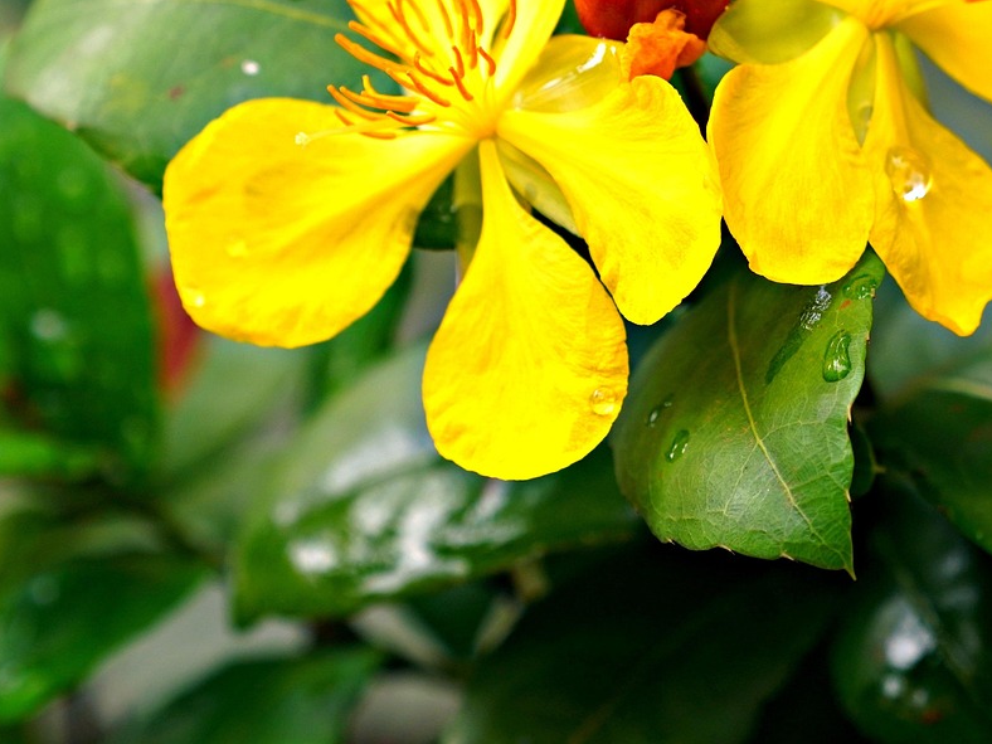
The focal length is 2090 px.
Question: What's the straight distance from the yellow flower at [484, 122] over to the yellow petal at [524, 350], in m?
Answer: About 0.014 metres, straight-line.

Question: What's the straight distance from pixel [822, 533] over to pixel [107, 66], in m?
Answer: About 0.054 metres, straight-line.

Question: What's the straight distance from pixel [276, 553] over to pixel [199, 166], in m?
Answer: About 0.036 metres, straight-line.

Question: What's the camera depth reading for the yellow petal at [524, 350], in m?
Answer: Maybe 0.116 metres.

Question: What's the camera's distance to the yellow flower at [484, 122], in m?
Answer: About 0.122 metres.

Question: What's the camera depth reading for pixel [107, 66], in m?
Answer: Roughly 0.133 metres from the viewpoint.

